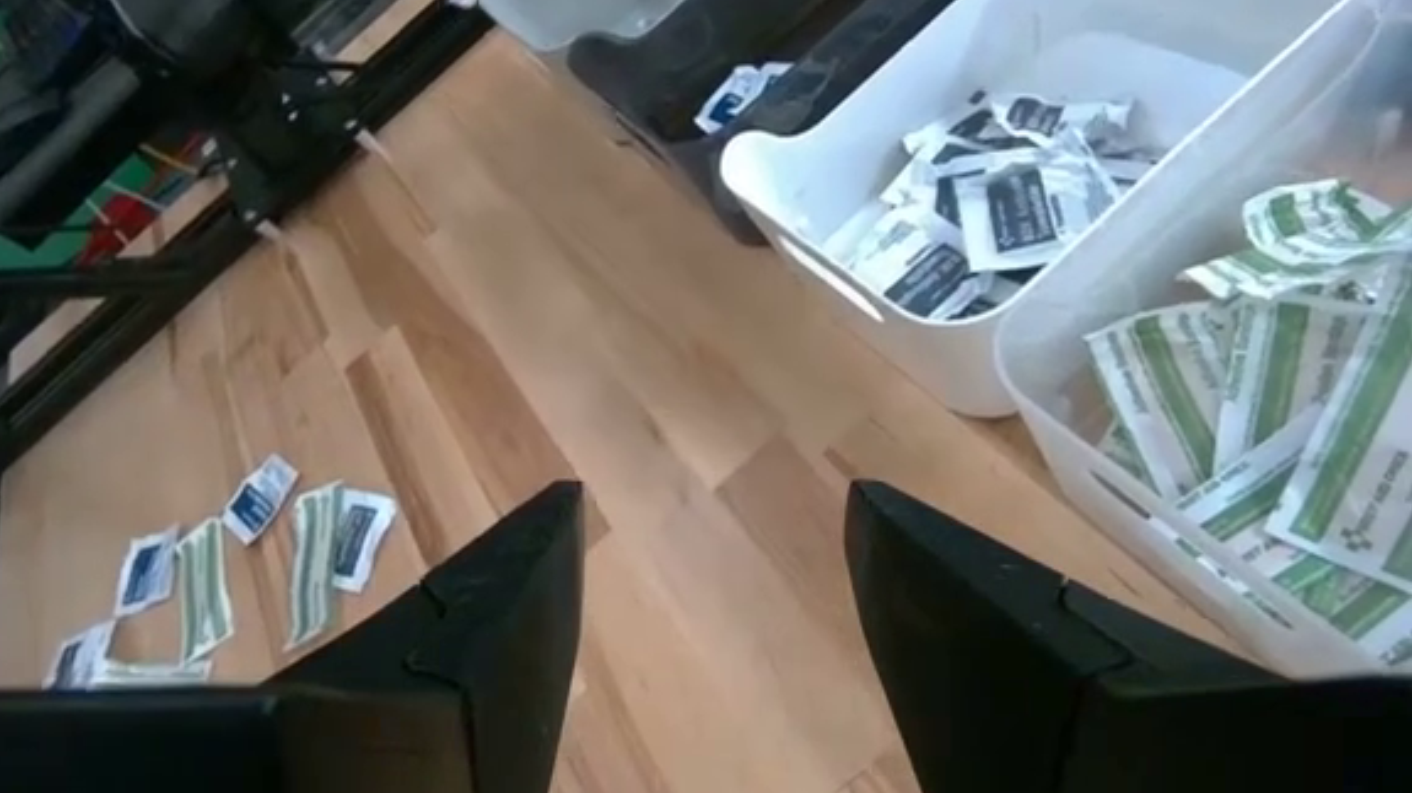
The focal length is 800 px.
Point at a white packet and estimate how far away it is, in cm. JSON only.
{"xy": [261, 494], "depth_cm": 47.5}
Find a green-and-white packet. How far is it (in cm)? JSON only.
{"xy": [1157, 349], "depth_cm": 23.8}
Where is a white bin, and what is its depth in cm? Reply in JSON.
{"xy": [1135, 15], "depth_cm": 33.3}
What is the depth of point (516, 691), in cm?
7.1
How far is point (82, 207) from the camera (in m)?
0.87
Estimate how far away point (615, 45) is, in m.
0.42
